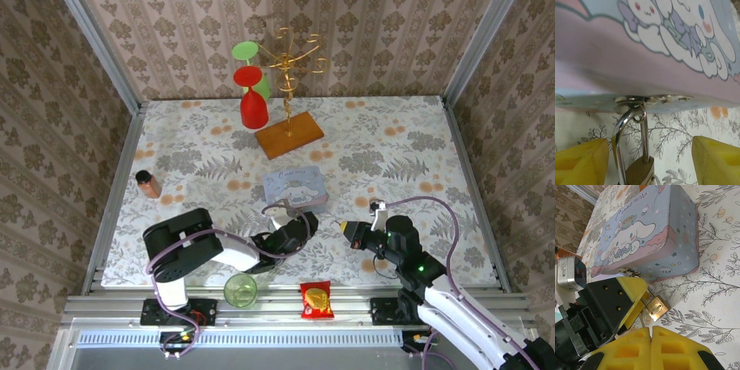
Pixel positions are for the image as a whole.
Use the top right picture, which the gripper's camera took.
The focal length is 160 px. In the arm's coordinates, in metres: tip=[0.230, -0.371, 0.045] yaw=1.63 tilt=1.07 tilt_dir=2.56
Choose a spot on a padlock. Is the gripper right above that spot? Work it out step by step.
Padlock: at (640, 172)
Spot straight below the gripper: (645, 145)
Error right in the image ≈ 0.003 m
Error up in the image ≈ -0.015 m
Image right, in the arm's axes = (cos(yaw), sin(yaw)) = (cos(1.63), sin(1.63)) = (-0.059, 0.998)
Image up, in the arm's axes = (-sin(yaw), cos(yaw)) = (-0.998, -0.059)
Move = error right * image right + error up * image up = 0.003 * (-0.059, 0.998) + (-0.015) * (-0.998, -0.059) = (0.015, 0.004) m
Target = tip + move = (0.230, -0.371) + (0.015, 0.004) = (0.245, -0.367) m
Length of the move = sqrt(0.015^2 + 0.004^2) = 0.016 m
Lined up (within 0.02 m)? 0.016 < 0.02, so yes
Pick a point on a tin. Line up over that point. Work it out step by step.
Tin: at (637, 66)
Spot straight below the gripper: (645, 145)
Error right in the image ≈ -0.050 m
Error up in the image ≈ 0.020 m
Image right, in the arm's axes = (cos(yaw), sin(yaw)) = (cos(1.63), sin(1.63)) = (-0.059, 0.998)
Image up, in the arm's axes = (-sin(yaw), cos(yaw)) = (-0.998, -0.059)
Move = error right * image right + error up * image up = -0.050 * (-0.059, 0.998) + 0.020 * (-0.998, -0.059) = (-0.017, -0.051) m
Target = tip + move = (0.230, -0.371) + (-0.017, -0.051) = (0.213, -0.422) m
Length of the move = sqrt((-0.017)^2 + (-0.051)^2) = 0.054 m
Lined up before the move (within 0.02 m)? 0.054 >= 0.02, so no
